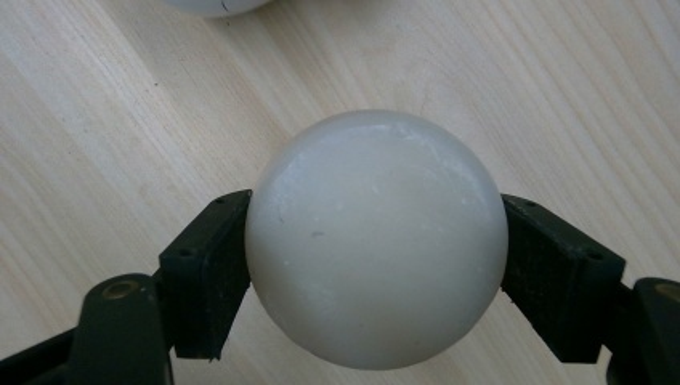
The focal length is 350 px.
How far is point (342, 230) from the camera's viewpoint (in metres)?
0.08

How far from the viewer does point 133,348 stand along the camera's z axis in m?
0.05

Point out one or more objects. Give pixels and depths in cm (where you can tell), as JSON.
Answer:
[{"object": "white ball", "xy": [377, 241], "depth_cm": 7.7}, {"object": "dish", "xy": [214, 5]}]

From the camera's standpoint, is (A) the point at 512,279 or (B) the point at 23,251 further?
(B) the point at 23,251

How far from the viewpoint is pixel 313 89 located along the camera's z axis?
161 millimetres

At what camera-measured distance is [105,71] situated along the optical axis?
0.16m

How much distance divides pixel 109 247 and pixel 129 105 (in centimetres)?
6.7

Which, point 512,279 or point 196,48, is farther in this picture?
point 196,48

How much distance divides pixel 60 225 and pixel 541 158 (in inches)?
9.04

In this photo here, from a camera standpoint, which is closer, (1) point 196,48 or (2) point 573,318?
(2) point 573,318

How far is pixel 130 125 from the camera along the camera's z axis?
15.9 centimetres

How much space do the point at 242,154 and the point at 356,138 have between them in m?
0.10

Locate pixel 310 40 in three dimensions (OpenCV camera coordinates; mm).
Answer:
(-13, -70, 160)

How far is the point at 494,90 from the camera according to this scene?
0.543ft

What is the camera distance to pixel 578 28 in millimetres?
166

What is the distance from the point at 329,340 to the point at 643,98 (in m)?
0.19

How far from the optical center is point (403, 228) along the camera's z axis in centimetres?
7.7

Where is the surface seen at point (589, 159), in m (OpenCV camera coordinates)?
(0.123, -0.017, 0.169)
